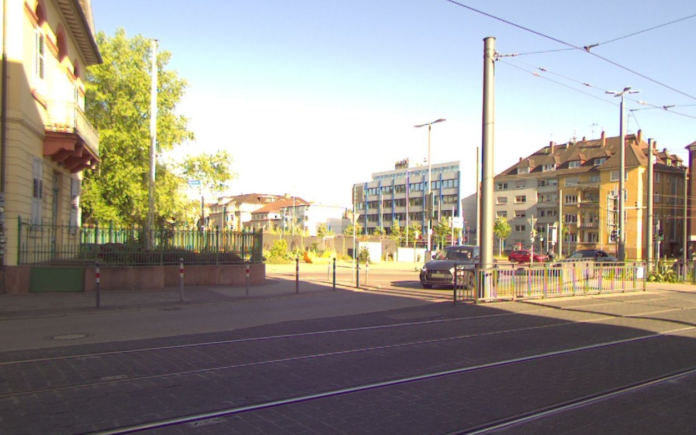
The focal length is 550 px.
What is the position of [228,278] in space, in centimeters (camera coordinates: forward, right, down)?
(1750, -387, 192)

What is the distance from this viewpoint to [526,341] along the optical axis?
7.79 metres

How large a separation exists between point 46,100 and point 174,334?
1172cm

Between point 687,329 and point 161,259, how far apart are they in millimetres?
13530

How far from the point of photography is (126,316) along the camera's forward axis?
9992 mm

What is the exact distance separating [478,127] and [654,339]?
7258 millimetres

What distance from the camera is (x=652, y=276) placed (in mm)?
23098

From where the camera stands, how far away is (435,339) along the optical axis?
7.78 m

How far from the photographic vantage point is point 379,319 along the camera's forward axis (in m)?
9.68

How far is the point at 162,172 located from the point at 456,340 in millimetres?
53316

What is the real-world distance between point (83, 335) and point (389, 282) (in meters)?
12.7

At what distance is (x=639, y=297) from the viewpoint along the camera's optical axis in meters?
15.0

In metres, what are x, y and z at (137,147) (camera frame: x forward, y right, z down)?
(55.11, -21.48, -6.85)

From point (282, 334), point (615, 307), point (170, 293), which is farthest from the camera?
point (170, 293)

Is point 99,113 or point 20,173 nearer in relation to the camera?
point 20,173

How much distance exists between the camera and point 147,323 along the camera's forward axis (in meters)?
9.23

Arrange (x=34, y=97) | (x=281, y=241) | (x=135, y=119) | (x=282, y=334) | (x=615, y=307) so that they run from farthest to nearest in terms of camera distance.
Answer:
(x=135, y=119)
(x=281, y=241)
(x=34, y=97)
(x=615, y=307)
(x=282, y=334)

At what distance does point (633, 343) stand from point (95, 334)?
786 centimetres

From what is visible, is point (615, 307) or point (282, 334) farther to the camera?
point (615, 307)

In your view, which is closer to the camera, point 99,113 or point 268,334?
point 268,334

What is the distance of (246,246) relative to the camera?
60.2 feet

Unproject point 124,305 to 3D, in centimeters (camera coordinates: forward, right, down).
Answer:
(1172, -491, 186)

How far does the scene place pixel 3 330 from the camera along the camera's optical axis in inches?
324
